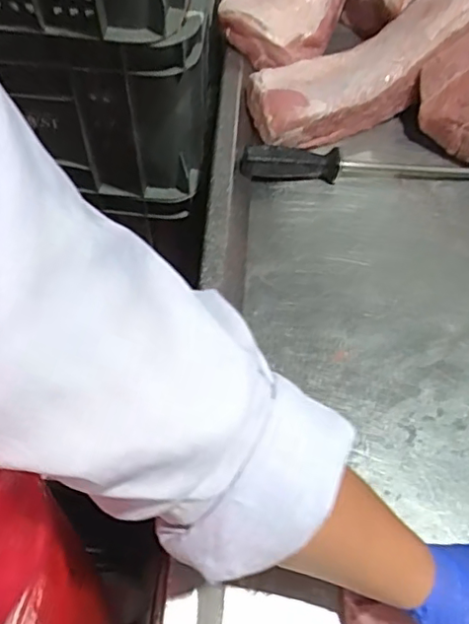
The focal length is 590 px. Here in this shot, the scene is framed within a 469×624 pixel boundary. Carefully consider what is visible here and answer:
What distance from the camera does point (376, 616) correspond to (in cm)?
46.0

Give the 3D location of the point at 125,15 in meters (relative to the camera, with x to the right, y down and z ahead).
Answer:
(-0.110, -0.300, 0.590)

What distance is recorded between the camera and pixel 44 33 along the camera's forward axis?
606mm

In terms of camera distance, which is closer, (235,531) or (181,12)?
(235,531)

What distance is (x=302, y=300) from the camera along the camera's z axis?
66.3cm

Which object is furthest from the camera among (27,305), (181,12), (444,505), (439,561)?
(181,12)

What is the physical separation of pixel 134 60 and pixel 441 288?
0.42 metres

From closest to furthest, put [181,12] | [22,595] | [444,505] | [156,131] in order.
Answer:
1. [22,595]
2. [444,505]
3. [181,12]
4. [156,131]

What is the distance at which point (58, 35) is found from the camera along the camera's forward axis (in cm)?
60.4

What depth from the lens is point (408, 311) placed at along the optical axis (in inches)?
26.10

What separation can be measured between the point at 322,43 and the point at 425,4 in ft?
0.47

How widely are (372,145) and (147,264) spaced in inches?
22.66

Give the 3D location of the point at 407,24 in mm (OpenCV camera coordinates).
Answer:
(233, -390, 811)

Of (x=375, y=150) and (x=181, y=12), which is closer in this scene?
(x=181, y=12)

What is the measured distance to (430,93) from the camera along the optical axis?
0.75 metres

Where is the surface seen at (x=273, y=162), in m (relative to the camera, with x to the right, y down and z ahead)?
(0.047, -0.181, 0.714)

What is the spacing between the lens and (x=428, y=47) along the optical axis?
0.76 metres

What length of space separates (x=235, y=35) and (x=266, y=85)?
113 millimetres

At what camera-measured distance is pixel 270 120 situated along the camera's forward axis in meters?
0.73

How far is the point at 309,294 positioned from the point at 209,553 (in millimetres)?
386

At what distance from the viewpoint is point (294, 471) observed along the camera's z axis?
31.5 centimetres

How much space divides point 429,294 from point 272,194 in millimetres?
223

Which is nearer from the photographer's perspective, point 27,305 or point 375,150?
point 27,305
